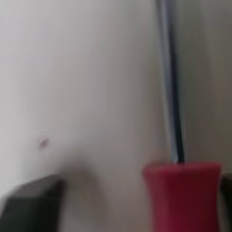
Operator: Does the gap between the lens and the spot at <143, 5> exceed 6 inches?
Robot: No.
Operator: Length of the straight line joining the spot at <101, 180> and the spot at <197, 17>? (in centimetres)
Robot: About 5.2 centimetres.
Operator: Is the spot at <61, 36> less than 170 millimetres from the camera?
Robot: Yes.
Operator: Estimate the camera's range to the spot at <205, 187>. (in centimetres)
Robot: About 9.4 centimetres.
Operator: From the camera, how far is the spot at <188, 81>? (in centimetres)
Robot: About 10.4 centimetres.
